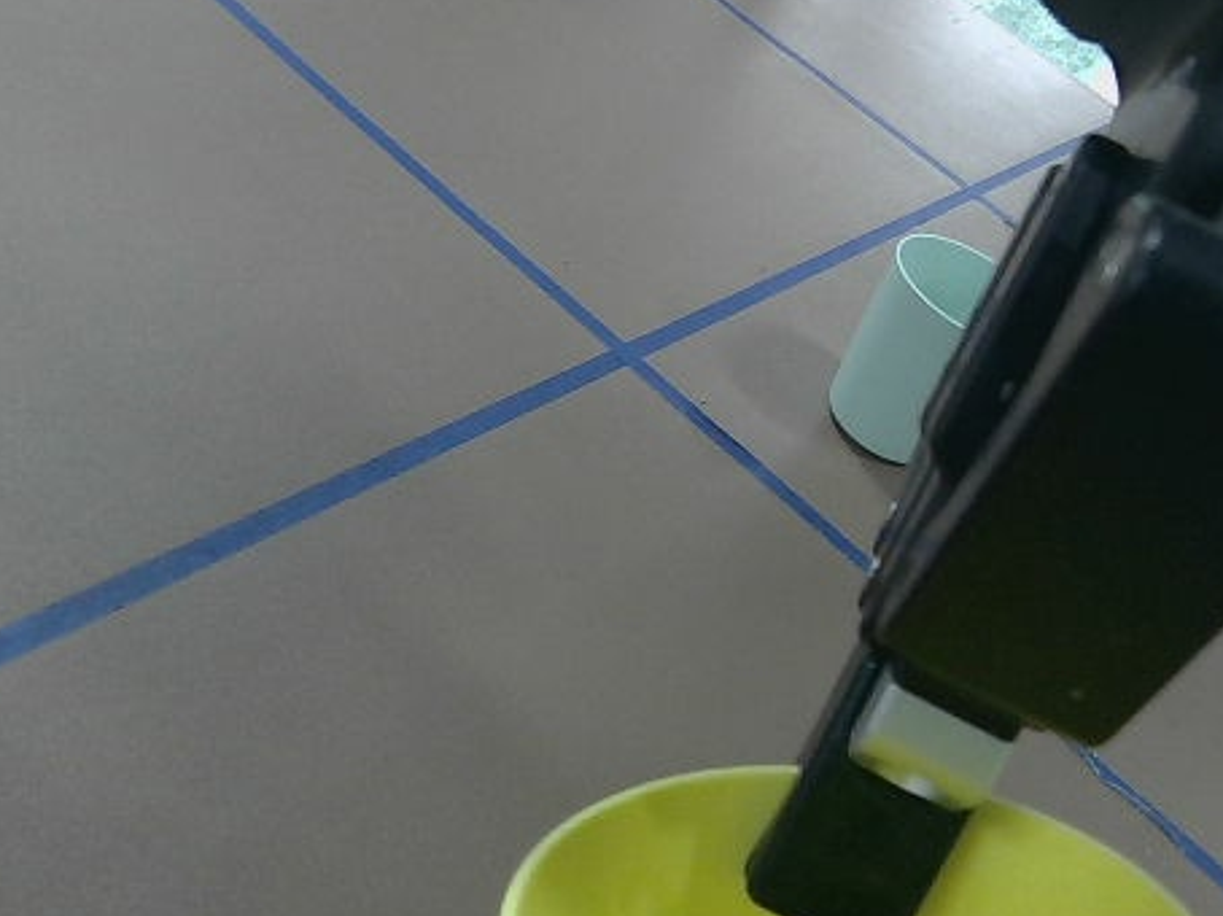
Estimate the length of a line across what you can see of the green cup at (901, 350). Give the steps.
Real span ≈ 10.1 cm
Opposite edges: (859, 444), (952, 241)
Apparent span = √((952 − 859)² + (444 − 241)²) = 223 px
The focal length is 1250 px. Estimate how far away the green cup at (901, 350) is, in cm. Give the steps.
Depth = focal length × real span / apparent span = 1250 × 10.1 / 223 = 56.6 cm
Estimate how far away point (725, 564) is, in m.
0.471
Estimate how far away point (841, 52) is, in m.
0.939
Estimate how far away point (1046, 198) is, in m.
0.148
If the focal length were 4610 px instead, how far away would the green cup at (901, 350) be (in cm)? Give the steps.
Depth = focal length × real span / apparent span = 4610 × 10.1 / 223 = 208.8 cm
